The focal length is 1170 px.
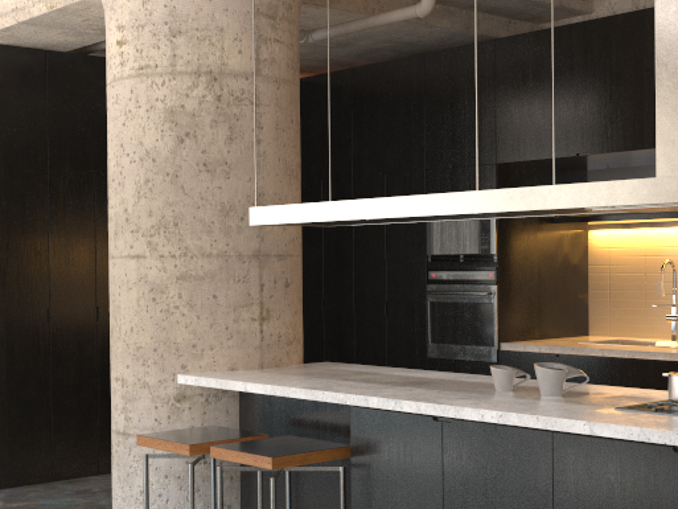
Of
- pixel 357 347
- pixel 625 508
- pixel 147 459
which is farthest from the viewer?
pixel 357 347

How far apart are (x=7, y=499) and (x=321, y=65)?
436 cm

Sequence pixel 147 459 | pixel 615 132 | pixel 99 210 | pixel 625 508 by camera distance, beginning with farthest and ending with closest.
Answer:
pixel 99 210 → pixel 615 132 → pixel 147 459 → pixel 625 508

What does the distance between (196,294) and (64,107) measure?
2.79m

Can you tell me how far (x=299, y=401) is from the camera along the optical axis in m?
5.76

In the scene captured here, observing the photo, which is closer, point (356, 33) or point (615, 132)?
point (615, 132)

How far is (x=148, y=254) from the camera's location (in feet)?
20.2

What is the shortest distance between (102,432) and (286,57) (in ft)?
11.3

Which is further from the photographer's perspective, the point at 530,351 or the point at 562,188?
the point at 530,351

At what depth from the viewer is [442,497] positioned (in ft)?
14.9

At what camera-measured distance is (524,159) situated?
7.79 metres

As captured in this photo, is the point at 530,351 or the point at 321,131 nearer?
the point at 530,351

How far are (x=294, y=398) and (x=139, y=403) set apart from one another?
3.05 ft

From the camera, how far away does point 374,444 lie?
4844 millimetres

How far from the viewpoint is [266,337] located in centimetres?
623

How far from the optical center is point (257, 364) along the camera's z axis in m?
6.19

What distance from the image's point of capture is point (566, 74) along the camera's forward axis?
7528 millimetres

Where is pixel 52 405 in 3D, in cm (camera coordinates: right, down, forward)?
(-201, 106, 819)

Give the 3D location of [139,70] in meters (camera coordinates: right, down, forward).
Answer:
(-1.05, -0.96, 6.19)

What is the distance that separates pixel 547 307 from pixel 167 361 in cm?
325

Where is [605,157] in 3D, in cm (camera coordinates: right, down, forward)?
(174, -63, 763)

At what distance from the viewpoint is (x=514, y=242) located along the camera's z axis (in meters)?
8.10

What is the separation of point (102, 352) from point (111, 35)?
2.85 m
